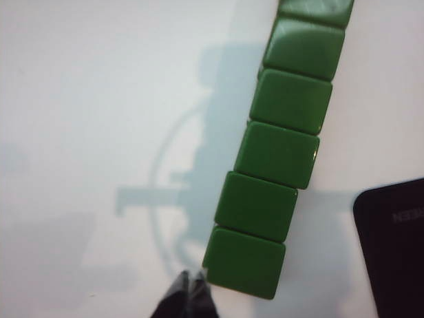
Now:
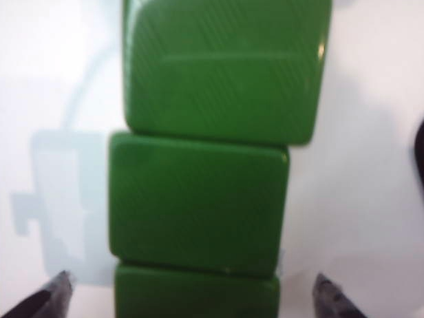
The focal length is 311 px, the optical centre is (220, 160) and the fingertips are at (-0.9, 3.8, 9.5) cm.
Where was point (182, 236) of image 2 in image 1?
[247, 217]
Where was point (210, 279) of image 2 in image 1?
[255, 239]
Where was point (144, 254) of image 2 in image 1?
[230, 223]
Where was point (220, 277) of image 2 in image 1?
[260, 239]
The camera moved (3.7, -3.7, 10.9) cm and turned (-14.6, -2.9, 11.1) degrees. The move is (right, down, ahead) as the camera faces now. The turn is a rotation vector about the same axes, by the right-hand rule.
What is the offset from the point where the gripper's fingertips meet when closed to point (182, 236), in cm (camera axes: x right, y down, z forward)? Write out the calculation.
In image 1: (247, 217)
Lens distortion: small
Without the rotation = (247, 217) rotated by (14.6, 2.9, -11.1) degrees = (265, 130)
Shift in y = 130 - 236 = -106 px
Pixels from centre = 130 - 160 = -30 px
Depth = (focal length * move down - pixels from centre * move ahead) / shift = (311 * (-3.7) - (-30) * 10.9) / (-106) = (-1150.7 - (-327)) / (-106) = -823.7 / (-106) = 7.8 cm
Right of the camera = (x - centre x) * depth / focal length = (182 - 220) * 7.8 / 311 = -1.0 cm
Down from the camera = (y - centre y) * depth / focal length = (236 - 160) * 7.8 / 311 = 1.9 cm
Offset = (right, down, depth) - fingertips = (-1.0, 1.9, 7.8) - (-0.9, 3.8, 9.5) = (-0.1, -1.9, -1.7) cm
Would the fingertips close on that exact spot? no
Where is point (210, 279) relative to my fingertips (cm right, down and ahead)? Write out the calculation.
In image 1: (255, 239)
Lens distortion: small
Without the rotation = (255, 239) rotated by (14.6, 2.9, -11.1) degrees = (277, 149)
Shift in y = 149 - 279 = -130 px
Pixels from centre = 149 - 160 = -11 px
Depth = (focal length * move down - pixels from centre * move ahead) / shift = (311 * (-3.7) - (-11) * 10.9) / (-130) = (-1150.7 - (-119.9)) / (-130) = -1030.8 / (-130) = 7.9 cm
Right of the camera = (x - centre x) * depth / focal length = (210 - 220) * 7.9 / 311 = -0.3 cm
Down from the camera = (y - centre y) * depth / focal length = (279 - 160) * 7.9 / 311 = 3.0 cm
Offset = (right, down, depth) - fingertips = (-0.3, 3.0, 7.9) - (-0.9, 3.8, 9.5) = (0.6, -0.8, -1.6) cm
Would the fingertips close on that exact spot? maybe
